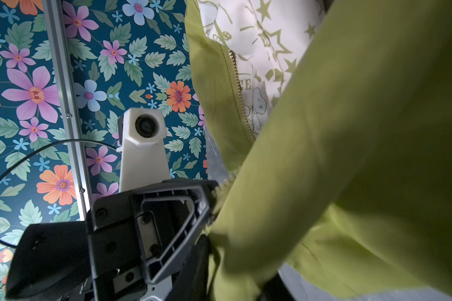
Measure the sideways offset of the zipper located at (240, 102) from the jaws. Use millimeters. No need to be exact.
Answer:
right: 20 mm
Is the zipper located at (240, 102) still farther away than 300 mm along the line the tool tip is pointing?
Answer:
no
In the gripper frame, how far must I translate up or down so I'm aligned with the zipper located at (240, 102) in millimeters? No need to be exact.
Answer:
up: 39 mm
